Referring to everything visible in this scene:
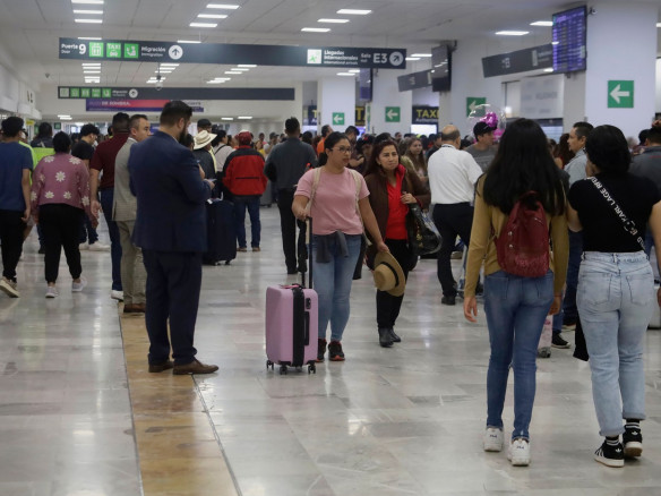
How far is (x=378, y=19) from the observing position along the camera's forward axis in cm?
1954

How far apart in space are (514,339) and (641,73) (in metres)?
12.9

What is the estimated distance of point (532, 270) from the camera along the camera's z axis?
4530 millimetres

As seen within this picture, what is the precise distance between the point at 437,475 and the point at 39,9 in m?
16.2

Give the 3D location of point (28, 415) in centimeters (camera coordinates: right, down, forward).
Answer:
(-164, 91, 557)

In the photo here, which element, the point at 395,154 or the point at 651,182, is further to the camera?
the point at 395,154

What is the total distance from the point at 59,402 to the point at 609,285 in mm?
3178

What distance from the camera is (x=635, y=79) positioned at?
1652cm

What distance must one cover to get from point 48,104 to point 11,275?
39.5 meters

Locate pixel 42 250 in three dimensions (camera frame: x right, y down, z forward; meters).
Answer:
(-3.99, 0.04, 14.14)

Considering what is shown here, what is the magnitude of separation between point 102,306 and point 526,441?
18.7 ft

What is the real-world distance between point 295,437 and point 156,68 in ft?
97.1

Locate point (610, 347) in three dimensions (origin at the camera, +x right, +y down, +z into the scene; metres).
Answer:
(1.29, 0.46, 4.65)

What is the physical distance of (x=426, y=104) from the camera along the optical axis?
124 ft

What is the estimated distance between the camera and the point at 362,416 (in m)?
5.58

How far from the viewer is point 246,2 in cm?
1740

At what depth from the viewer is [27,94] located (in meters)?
38.9

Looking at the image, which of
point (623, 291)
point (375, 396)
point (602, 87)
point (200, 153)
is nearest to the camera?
point (623, 291)

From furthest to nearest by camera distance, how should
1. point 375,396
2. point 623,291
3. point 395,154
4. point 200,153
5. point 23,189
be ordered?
point 200,153
point 23,189
point 395,154
point 375,396
point 623,291

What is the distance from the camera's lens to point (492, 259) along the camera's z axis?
4697 mm

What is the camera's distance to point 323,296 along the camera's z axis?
6.87m

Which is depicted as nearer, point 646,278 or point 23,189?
point 646,278

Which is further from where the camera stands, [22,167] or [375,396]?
[22,167]
